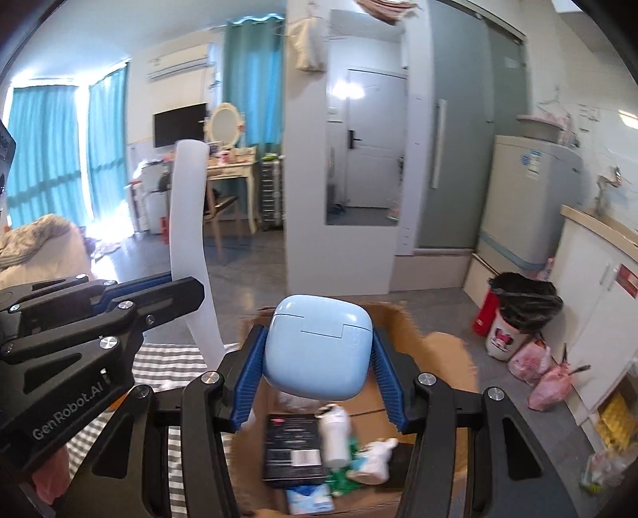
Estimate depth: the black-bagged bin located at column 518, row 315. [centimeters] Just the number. 78.7
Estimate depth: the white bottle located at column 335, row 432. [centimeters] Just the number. 28.3
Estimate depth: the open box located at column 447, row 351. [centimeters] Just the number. 26.8
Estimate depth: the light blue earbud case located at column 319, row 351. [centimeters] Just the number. 9.4
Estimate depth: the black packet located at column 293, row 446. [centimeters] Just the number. 26.2
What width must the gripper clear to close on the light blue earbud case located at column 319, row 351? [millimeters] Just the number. 45
